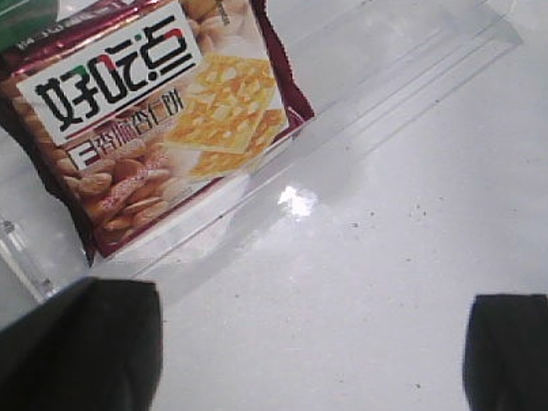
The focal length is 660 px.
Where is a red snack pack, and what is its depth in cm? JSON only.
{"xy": [157, 91], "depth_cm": 31.9}
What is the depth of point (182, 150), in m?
0.34
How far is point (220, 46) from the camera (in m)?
0.33
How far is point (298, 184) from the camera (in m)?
0.40
